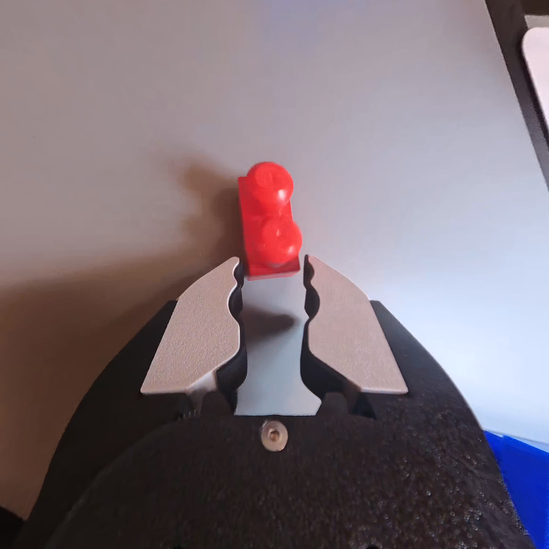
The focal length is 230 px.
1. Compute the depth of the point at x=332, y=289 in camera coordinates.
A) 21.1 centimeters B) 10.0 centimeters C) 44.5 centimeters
B
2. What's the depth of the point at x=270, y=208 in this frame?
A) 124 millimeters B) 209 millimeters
A
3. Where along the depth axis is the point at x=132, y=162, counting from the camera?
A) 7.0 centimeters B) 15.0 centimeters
B
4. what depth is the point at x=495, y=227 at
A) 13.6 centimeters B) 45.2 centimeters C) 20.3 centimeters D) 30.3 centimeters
C
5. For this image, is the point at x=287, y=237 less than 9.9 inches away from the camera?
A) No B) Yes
B
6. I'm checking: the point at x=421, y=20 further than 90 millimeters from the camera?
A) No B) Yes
B
